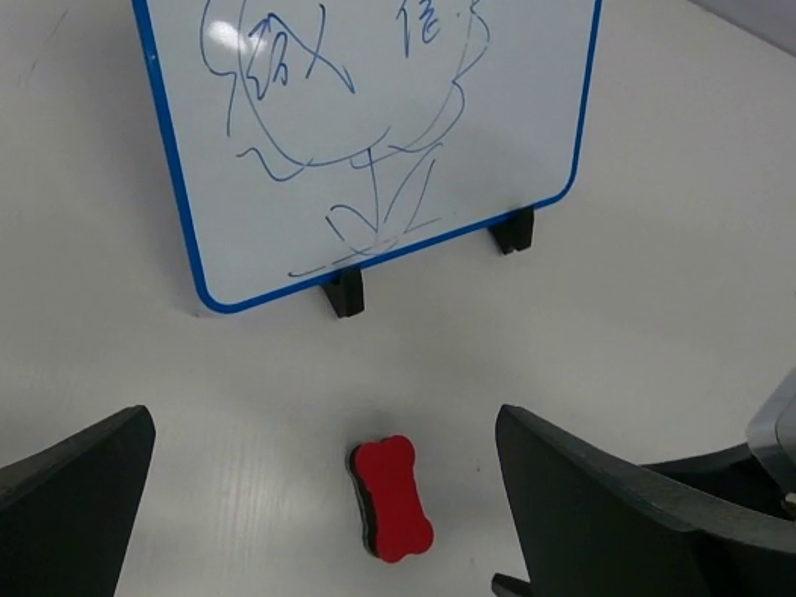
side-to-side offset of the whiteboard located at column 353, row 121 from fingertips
15 millimeters to the right or so.
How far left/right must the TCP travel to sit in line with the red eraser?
About 43 millimeters to the right, I think.
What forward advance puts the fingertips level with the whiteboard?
Around 222 millimeters forward.
